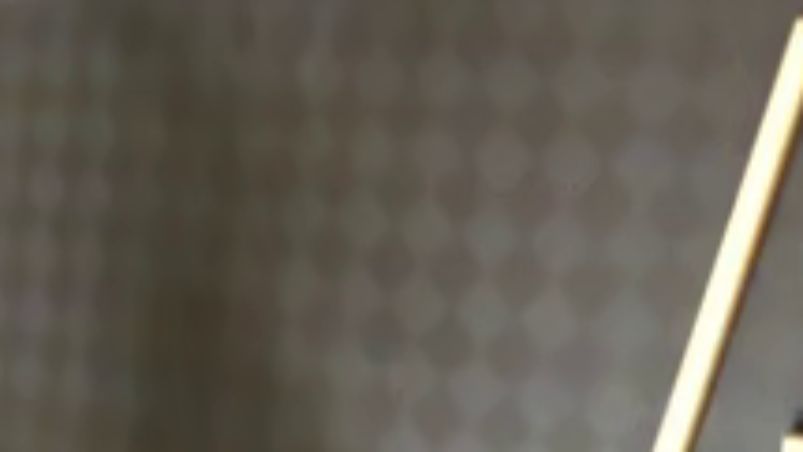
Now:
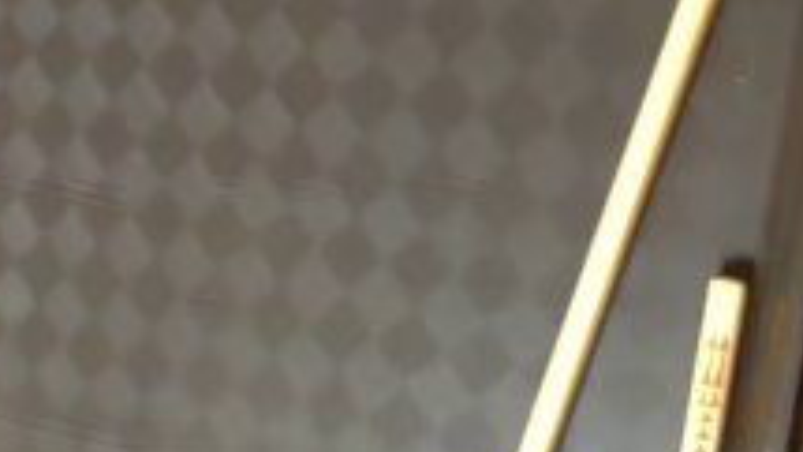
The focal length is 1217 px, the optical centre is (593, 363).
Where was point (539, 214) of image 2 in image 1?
[616, 377]
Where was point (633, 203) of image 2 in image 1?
[705, 366]
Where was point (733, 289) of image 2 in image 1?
out of view
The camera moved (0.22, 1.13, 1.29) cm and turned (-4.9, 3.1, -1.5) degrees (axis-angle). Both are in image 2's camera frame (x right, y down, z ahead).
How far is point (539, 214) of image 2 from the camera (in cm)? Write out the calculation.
Match in image 1: (616, 377)
Lens distortion: small
Without the rotation = (616, 377) rotated by (4.9, -3.1, 1.5) degrees = (551, 272)
Disparity in y = 272 - 214 = 58 px
Pixels from centre = 272 - 363 = -91 px
Depth = (focal length * move down - pixels from centre * move ahead) / disparity = (1217 * 1.13 - (-91) * 1.29) / 58 = (1375.21 - (-117.39)) / 58 = 1492.6 / 58 = 25.7 cm
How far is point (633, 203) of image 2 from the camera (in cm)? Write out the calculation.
Match in image 1: (705, 366)
Lens distortion: small
Without the rotation = (705, 366) rotated by (4.9, -3.1, 1.5) degrees = (640, 264)
Disparity in y = 264 - 203 = 61 px
Pixels from centre = 264 - 363 = -99 px
Depth = (focal length * move down - pixels from centre * move ahead) / disparity = (1217 * 1.13 - (-99) * 1.29) / 61 = (1375.21 - (-127.71)) / 61 = 1502.92 / 61 = 24.6 cm
